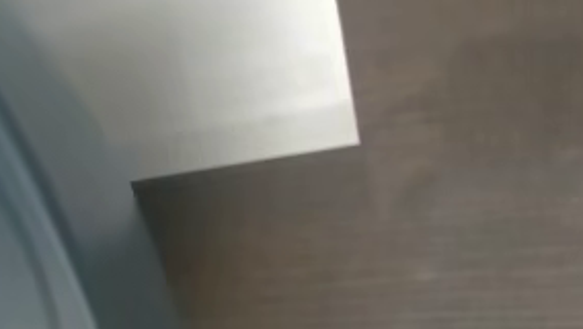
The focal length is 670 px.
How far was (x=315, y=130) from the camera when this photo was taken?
0.458ft

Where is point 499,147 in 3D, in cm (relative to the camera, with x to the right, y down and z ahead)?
(3.7, -0.3, 13.3)

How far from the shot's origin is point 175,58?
144 millimetres

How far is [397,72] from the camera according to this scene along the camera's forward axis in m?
0.135

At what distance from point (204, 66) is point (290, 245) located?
4.2 cm

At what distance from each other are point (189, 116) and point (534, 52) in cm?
6.7

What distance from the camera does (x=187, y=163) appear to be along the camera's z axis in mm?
146

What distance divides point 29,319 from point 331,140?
0.229ft

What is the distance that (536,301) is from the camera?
134 mm

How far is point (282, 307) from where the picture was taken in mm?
145

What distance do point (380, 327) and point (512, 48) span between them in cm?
5.9

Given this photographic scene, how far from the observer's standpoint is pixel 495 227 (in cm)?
13.5

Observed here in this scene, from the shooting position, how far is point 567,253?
0.133m

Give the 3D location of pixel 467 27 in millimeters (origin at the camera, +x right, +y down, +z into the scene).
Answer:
(31, -25, 132)

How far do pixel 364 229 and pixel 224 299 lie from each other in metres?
0.034

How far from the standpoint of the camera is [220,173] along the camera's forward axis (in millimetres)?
145

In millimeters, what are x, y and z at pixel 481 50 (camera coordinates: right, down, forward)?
(34, -21, 132)

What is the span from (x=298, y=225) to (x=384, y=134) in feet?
0.084
